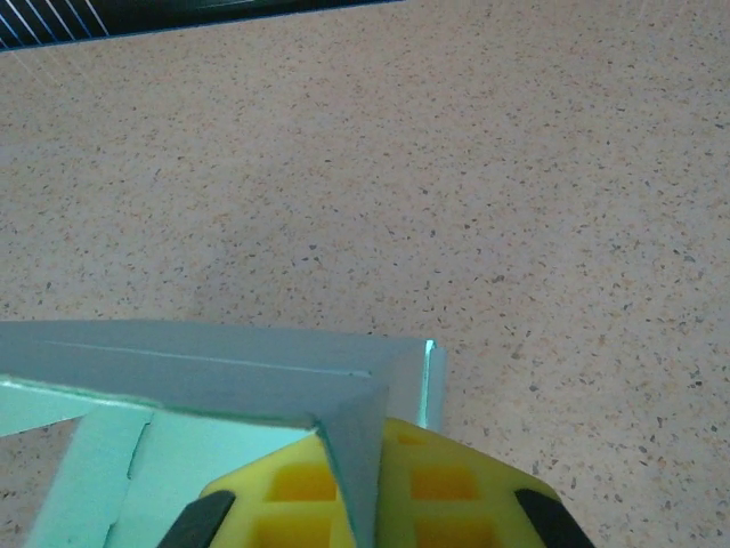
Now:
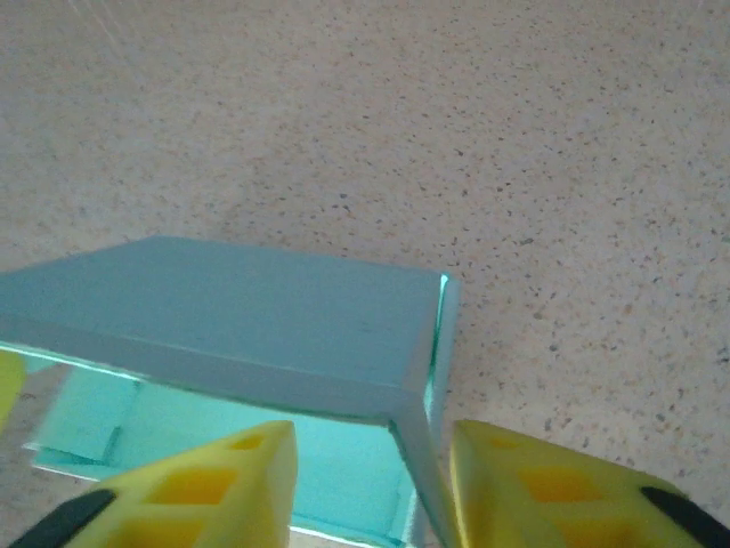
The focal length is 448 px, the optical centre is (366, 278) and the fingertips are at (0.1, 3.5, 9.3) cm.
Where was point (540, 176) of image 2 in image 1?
[504, 209]
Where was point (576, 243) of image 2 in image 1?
[546, 276]
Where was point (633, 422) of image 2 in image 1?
[617, 457]
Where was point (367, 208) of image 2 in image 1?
[337, 257]
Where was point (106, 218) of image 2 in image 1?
[75, 292]
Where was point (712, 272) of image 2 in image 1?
[678, 294]
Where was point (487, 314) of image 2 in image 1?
[466, 359]
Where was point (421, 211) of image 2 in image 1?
[391, 257]
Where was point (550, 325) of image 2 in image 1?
[528, 365]
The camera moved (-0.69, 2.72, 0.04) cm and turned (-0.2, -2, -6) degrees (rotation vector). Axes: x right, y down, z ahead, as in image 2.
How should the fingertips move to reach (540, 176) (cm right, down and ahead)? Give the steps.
Match in image 1: (504, 209)
Lens distortion: small
Corrected for the turn = (504, 209) rotated by (0.2, 2, 6) degrees = (528, 222)
Shift in y = 222 - 176 = 46 px
Pixels from centre = 222 - 278 = -56 px
Depth = (focal length × move down - pixels from centre × move ahead) / shift = (448 × 2.72 - (-56) × 0.04) / 46 = (1218.56 - (-2.24)) / 46 = 1220.8 / 46 = 26.5 cm
Right of the camera = (x - centre x) × depth / focal length = (540 - 366) × 26.5 / 448 = 10.3 cm
Down from the camera = (y - centre y) × depth / focal length = (176 - 278) × 26.5 / 448 = -6.0 cm
Offset = (right, down, depth) - fingertips = (10.3, -6.0, 26.5) - (0.1, 3.5, 9.3) = (10.2, -9.5, 17.2) cm
Between the fingers? no
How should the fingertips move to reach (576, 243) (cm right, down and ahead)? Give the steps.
Match in image 1: (546, 276)
Lens distortion: small
Corrected for the turn = (546, 276) rotated by (0.2, 2, 6) degrees = (564, 294)
Shift in y = 294 - 243 = 51 px
Pixels from centre = 294 - 278 = 16 px
Depth = (focal length × move down - pixels from centre × move ahead) / shift = (448 × 2.72 - 16 × 0.04) / 51 = (1218.56 - 0.64) / 51 = 1217.92 / 51 = 23.9 cm
Right of the camera = (x - centre x) × depth / focal length = (576 - 366) × 23.9 / 448 = 11.2 cm
Down from the camera = (y - centre y) × depth / focal length = (243 - 278) × 23.9 / 448 = -1.9 cm
Offset = (right, down, depth) - fingertips = (11.2, -1.9, 23.9) - (0.1, 3.5, 9.3) = (11.1, -5.4, 14.6) cm
Between the fingers? no
